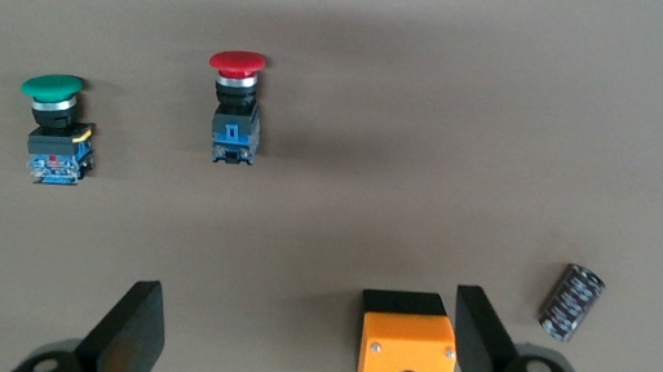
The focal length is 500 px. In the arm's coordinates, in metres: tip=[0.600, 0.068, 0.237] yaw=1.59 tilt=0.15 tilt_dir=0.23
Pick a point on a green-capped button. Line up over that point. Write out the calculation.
Green-capped button: at (49, 88)
Going straight down, the gripper lands at: (320, 113)
Offset right in the image ~ -0.189 m
Offset up in the image ~ 0.030 m
Image right, in the arm's axes = (cos(yaw), sin(yaw)) = (cos(1.59), sin(1.59)) = (-0.019, 1.000)
Image up, in the arm's axes = (-sin(yaw), cos(yaw)) = (-1.000, -0.019)
Move = offset right * image right + offset up * image up = -0.189 * (-0.019, 1.000) + 0.030 * (-1.000, -0.019) = (-0.026, -0.190) m
New position = tip + move = (0.600, 0.068) + (-0.026, -0.190) = (0.574, -0.122) m
Distance to move = sqrt((-0.026)**2 + (-0.190)**2) = 0.192 m
Lined up before the move (within 0.02 m)? 0.192 >= 0.02, so no
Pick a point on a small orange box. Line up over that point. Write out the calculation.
Small orange box: at (409, 349)
Going straight down, the gripper lands at: (320, 113)
Offset right in the image ~ 0.065 m
Offset up in the image ~ -0.177 m
Image right, in the arm's axes = (cos(yaw), sin(yaw)) = (cos(1.59), sin(1.59)) = (-0.019, 1.000)
Image up, in the arm's axes = (-sin(yaw), cos(yaw)) = (-1.000, -0.019)
Move = offset right * image right + offset up * image up = 0.065 * (-0.019, 1.000) + (-0.177) * (-1.000, -0.019) = (0.176, 0.068) m
New position = tip + move = (0.600, 0.068) + (0.176, 0.068) = (0.776, 0.136) m
Distance to move = sqrt(0.176**2 + 0.068**2) = 0.189 m
Lined up before the move (within 0.02 m)? 0.189 >= 0.02, so no
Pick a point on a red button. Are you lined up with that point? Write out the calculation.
Red button: at (235, 65)
Going straight down, the gripper lands at: (320, 113)
Offset right in the image ~ -0.057 m
Offset up in the image ~ 0.045 m
Image right, in the arm's axes = (cos(yaw), sin(yaw)) = (cos(1.59), sin(1.59)) = (-0.019, 1.000)
Image up, in the arm's axes = (-sin(yaw), cos(yaw)) = (-1.000, -0.019)
Move = offset right * image right + offset up * image up = -0.057 * (-0.019, 1.000) + 0.045 * (-1.000, -0.019) = (-0.044, -0.058) m
New position = tip + move = (0.600, 0.068) + (-0.044, -0.058) = (0.556, 0.010) m
Distance to move = sqrt((-0.044)**2 + (-0.058)**2) = 0.073 m
Lined up (within 0.02 m)? 0.073 >= 0.02, so no
